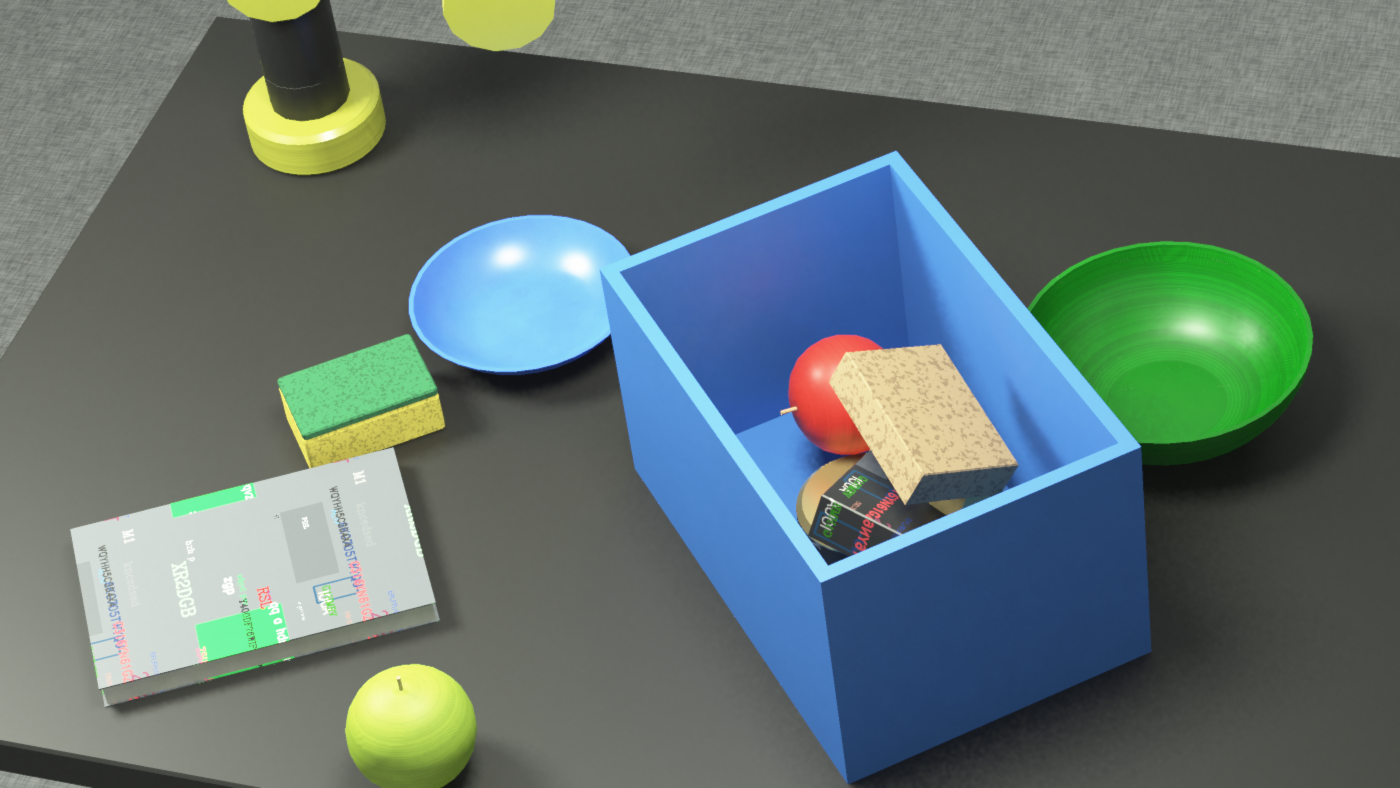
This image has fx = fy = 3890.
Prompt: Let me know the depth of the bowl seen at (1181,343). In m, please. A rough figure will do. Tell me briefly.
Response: Maybe 2.5 meters.

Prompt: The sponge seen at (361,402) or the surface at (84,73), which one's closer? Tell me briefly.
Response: Going with the sponge seen at (361,402).

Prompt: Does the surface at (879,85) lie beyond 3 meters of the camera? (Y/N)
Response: Y.

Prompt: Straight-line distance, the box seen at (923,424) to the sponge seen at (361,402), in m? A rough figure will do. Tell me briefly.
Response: Around 0.4 meters.

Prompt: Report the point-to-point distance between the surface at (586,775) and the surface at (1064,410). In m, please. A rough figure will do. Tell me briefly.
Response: Best guess: 0.3 meters.

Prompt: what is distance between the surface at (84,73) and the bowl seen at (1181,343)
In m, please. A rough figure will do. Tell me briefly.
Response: About 2.1 meters, straight-line.

